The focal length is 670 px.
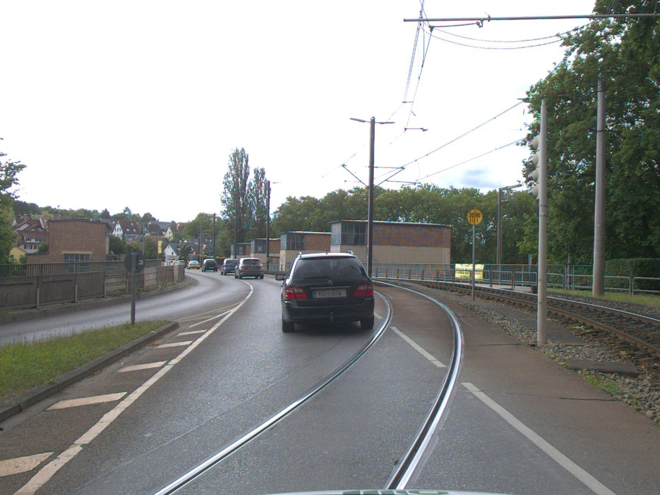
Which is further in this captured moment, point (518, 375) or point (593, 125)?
point (593, 125)

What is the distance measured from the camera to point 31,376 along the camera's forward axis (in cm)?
794

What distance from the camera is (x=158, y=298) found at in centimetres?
2764

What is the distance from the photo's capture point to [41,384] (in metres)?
7.81

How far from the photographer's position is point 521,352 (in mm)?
9951

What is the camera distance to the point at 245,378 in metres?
8.58

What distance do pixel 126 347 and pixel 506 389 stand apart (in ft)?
22.2

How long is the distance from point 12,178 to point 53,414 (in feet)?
50.6

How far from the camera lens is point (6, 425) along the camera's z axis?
20.3ft

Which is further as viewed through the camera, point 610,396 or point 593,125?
point 593,125

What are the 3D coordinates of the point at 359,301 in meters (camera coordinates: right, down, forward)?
(0.50, 0.86, 11.15)

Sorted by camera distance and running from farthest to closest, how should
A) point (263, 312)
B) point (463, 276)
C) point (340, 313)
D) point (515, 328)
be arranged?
point (463, 276) → point (263, 312) → point (515, 328) → point (340, 313)

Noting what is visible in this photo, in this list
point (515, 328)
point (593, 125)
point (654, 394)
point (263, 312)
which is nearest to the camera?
point (654, 394)

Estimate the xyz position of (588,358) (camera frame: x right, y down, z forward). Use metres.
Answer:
(4.00, 1.64, 10.17)

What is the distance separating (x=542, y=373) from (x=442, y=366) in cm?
134

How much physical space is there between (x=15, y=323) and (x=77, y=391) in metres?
10.9

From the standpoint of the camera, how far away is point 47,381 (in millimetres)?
7855

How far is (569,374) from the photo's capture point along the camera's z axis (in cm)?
804

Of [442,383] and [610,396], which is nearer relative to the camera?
[610,396]

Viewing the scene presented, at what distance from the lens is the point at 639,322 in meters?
16.7

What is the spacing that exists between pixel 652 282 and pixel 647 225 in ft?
20.8

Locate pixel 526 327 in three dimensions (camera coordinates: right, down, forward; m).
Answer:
(4.39, 1.70, 14.69)

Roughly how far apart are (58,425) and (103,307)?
1699 centimetres
